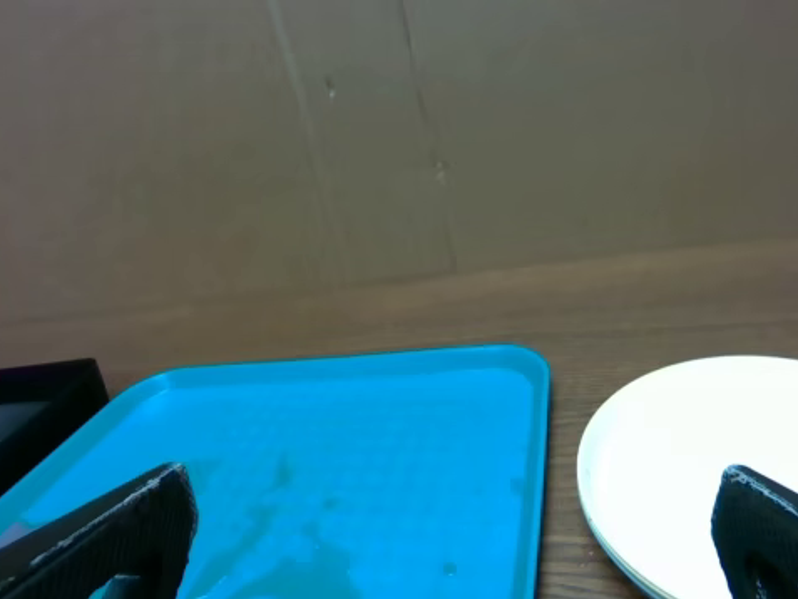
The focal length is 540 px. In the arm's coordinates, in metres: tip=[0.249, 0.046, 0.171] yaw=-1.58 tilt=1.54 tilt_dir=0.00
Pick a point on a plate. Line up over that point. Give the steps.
Plate: pixel (775, 452)
Spot straight below the gripper: below the image
Gap right in the image ~ 0.151 m
Gap up in the image ~ 0.169 m
Image right, in the arm's axes = (cos(yaw), sin(yaw)) = (cos(-1.58), sin(-1.58)) = (-0.009, -1.000)
Image up, in the arm's axes = (-sin(yaw), cos(yaw)) = (1.000, -0.009)
Move = gap right * image right + gap up * image up = 0.151 * (-0.009, -1.000) + 0.169 * (1.000, -0.009) = (0.168, -0.153) m
Goal = tip + move = (0.249, 0.046) + (0.168, -0.153) = (0.417, -0.107) m
Length of the move = sqrt(0.168**2 + (-0.153)**2) = 0.227 m
Lined up to begin with (within 0.02 m)? 0.227 >= 0.02, so no
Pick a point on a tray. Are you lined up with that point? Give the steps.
Tray: pixel (340, 437)
Spot straight below the gripper: below the image
Gap right in the image ~ -0.127 m
Gap up in the image ~ 0.252 m
Image right, in the arm's axes = (cos(yaw), sin(yaw)) = (cos(-1.58), sin(-1.58)) = (-0.009, -1.000)
Image up, in the arm's axes = (-sin(yaw), cos(yaw)) = (1.000, -0.009)
Move = gap right * image right + gap up * image up = -0.127 * (-0.009, -1.000) + 0.252 * (1.000, -0.009) = (0.253, 0.125) m
Goal = tip + move = (0.249, 0.046) + (0.253, 0.125) = (0.502, 0.171) m
Length of the move = sqrt(0.253**2 + 0.125**2) = 0.282 m
Lined up (within 0.02 m)? 0.282 >= 0.02, so no
